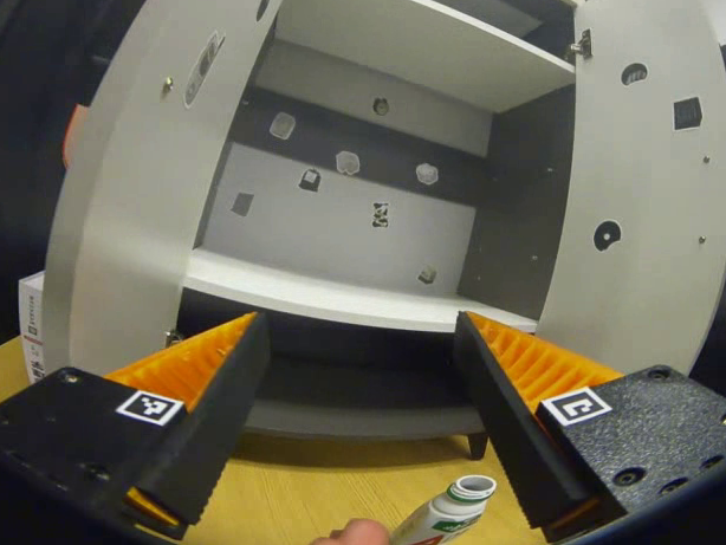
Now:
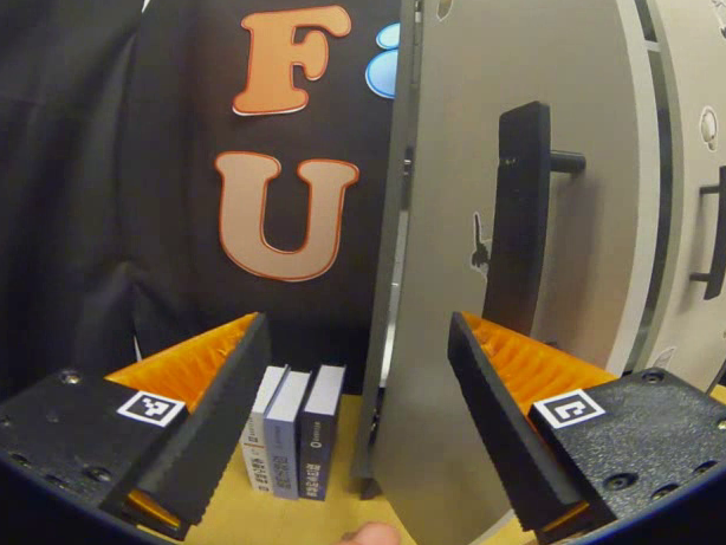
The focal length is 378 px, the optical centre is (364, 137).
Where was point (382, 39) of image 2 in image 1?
hidden
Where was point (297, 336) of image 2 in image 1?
hidden
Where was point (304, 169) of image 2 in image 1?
hidden
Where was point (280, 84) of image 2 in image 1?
hidden
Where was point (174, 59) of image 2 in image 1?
out of view
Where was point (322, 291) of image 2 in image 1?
hidden
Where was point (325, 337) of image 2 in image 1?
hidden
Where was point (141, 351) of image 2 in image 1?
out of view
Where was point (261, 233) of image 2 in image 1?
hidden
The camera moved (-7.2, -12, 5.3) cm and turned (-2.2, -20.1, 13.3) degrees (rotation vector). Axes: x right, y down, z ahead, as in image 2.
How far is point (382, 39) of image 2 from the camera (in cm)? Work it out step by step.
Match in image 1: hidden, so can't triangulate
Depth: about 87.6 cm
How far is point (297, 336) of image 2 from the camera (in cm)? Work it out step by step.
Match in image 1: hidden, so can't triangulate
Depth: about 76.2 cm
